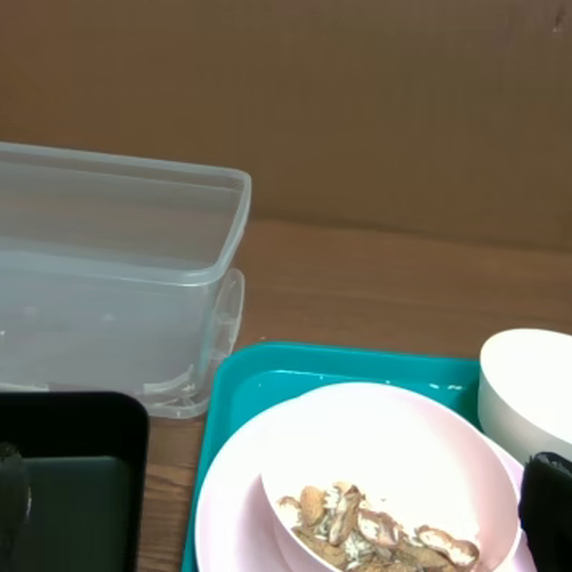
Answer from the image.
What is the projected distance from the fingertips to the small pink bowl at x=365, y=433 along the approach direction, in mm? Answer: 169 mm
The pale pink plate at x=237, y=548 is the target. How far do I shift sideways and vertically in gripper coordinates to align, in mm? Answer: left by 18 mm; down by 143 mm
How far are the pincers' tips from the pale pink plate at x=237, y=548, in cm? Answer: 17.1 cm
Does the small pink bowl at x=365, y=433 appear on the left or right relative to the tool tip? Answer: right
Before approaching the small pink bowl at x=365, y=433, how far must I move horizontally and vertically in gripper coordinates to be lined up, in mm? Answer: right by 53 mm; down by 141 mm
